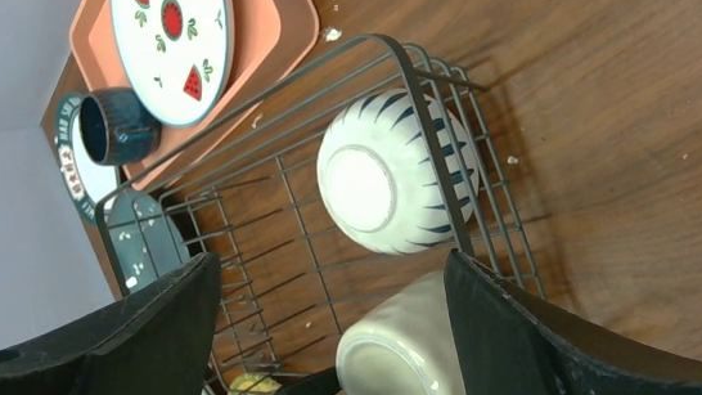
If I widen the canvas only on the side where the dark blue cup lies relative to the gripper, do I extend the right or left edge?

Left.

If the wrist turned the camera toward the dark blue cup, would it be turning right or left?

Left.

